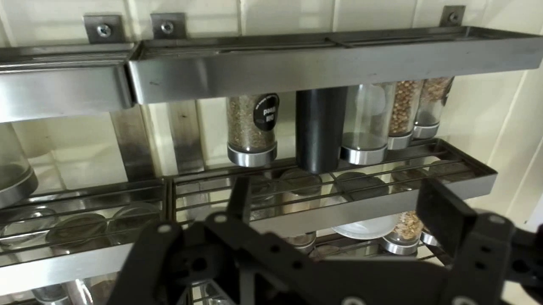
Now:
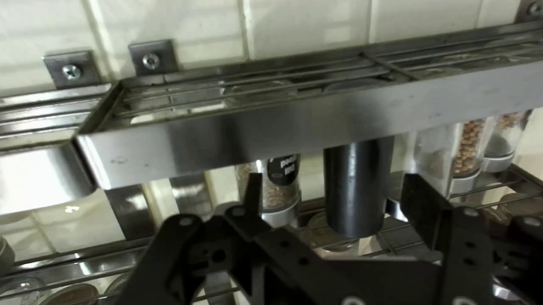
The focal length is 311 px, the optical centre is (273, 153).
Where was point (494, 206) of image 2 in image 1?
[427, 167]
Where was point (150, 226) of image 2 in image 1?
[150, 171]
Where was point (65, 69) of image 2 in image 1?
[99, 28]
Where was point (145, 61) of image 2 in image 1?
[163, 27]
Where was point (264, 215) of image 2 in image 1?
[247, 155]
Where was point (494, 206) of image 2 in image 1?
[427, 168]
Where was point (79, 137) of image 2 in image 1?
[129, 62]
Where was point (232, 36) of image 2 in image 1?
[230, 15]
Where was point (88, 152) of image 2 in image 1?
[134, 74]
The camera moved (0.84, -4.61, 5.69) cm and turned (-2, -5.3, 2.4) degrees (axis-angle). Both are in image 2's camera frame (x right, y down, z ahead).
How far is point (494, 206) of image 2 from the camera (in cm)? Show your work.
Same point in image 1: (427, 167)
Lens distortion: small
Corrected for the turn = (427, 167) rotated by (2, 5.3, -2.4) degrees = (465, 149)
Shift in y = 149 - 206 = -57 px
Pixels from centre = 149 - 153 = -4 px
Depth = (focal length * move down - pixels from centre * move ahead) / shift = (311 * (-4.61) - (-4) * 5.69) / (-57) = (-1433.71 - (-22.76)) / (-57) = -1410.95 / (-57) = 24.8 cm
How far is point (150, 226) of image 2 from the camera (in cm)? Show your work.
Same point in image 1: (150, 171)
Lens distortion: small
Corrected for the turn = (150, 171) rotated by (2, 5.3, -2.4) degrees = (183, 164)
Shift in y = 164 - 226 = -62 px
Pixels from centre = 164 - 153 = 11 px
Depth = (focal length * move down - pixels from centre * move ahead) / shift = (311 * (-4.61) - 11 * 5.69) / (-62) = (-1433.71 - 62.59) / (-62) = -1496.3 / (-62) = 24.1 cm
